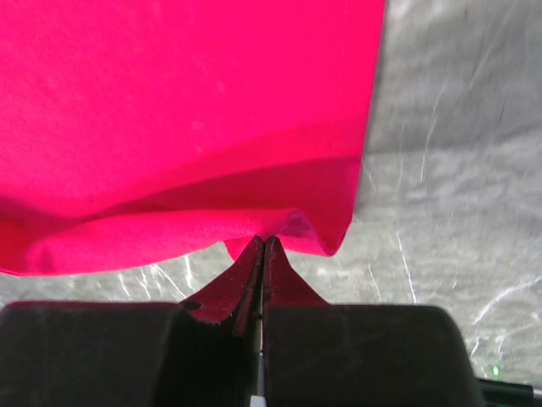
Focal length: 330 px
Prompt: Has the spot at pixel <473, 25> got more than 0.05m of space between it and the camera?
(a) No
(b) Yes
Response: b

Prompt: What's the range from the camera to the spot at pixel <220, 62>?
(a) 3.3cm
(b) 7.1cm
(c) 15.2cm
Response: c

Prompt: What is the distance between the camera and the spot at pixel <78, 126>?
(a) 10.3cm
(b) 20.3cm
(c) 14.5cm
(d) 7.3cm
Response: b

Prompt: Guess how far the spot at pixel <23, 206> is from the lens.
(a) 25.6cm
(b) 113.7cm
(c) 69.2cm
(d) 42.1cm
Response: a

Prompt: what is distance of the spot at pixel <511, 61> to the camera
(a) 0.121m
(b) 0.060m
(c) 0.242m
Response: a

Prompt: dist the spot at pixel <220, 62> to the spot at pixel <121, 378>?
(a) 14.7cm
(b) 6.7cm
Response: a

